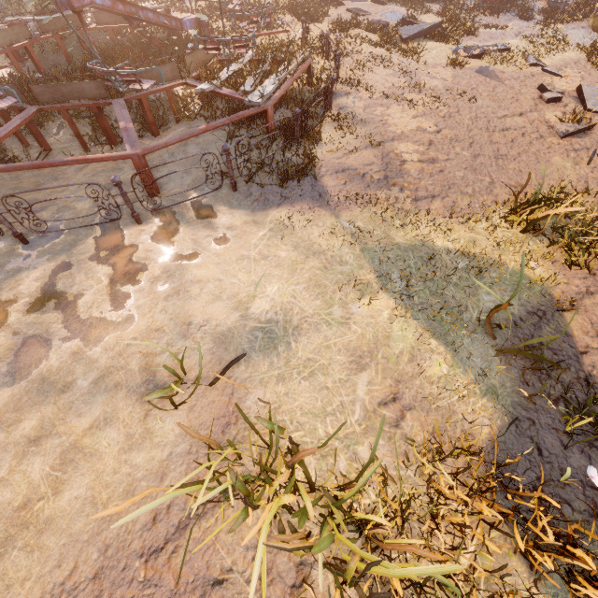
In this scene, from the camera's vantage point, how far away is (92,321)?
4.50 m

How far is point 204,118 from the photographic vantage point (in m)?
7.39

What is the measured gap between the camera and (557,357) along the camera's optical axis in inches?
154

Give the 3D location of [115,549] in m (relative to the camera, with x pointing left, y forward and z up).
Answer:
(1.74, 2.83, -2.37)

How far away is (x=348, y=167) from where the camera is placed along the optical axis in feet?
21.1

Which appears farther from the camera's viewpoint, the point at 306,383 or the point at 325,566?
the point at 306,383

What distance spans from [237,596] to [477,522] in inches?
90.1

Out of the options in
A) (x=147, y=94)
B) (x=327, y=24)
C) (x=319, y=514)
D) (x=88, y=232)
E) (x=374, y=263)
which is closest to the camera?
(x=319, y=514)

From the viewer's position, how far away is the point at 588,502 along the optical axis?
301cm

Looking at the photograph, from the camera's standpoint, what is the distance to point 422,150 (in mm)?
6793

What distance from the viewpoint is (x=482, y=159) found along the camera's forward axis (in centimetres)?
694

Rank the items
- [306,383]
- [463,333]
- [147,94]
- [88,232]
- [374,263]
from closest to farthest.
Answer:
[306,383], [463,333], [374,263], [88,232], [147,94]

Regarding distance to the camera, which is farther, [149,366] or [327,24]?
[327,24]

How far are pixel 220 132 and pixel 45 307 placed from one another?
548 cm

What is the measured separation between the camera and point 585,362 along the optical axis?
3875 mm

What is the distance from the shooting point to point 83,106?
688cm

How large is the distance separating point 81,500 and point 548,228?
27.0ft

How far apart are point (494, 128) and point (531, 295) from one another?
5.60 m

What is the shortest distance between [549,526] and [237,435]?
313 centimetres

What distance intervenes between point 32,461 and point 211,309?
8.54 feet

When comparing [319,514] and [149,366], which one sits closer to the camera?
[319,514]

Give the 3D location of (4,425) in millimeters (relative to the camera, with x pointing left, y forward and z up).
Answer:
(3499, 3549, -1503)

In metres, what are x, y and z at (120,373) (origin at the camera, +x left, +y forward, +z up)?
(2.35, 3.92, -0.97)
